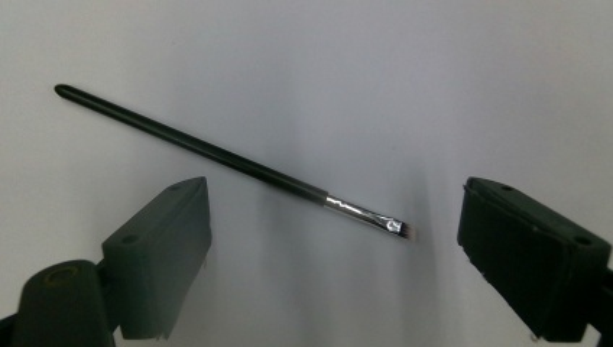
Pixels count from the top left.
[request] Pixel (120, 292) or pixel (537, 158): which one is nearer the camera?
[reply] pixel (120, 292)
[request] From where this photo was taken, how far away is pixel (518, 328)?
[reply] 4.8 inches
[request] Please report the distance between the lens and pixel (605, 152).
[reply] 4.8 inches
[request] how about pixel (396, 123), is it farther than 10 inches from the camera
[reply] no
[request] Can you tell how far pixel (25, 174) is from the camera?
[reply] 5.0 inches
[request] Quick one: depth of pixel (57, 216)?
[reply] 5.0 inches
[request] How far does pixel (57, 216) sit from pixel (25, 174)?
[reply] 0.8 inches
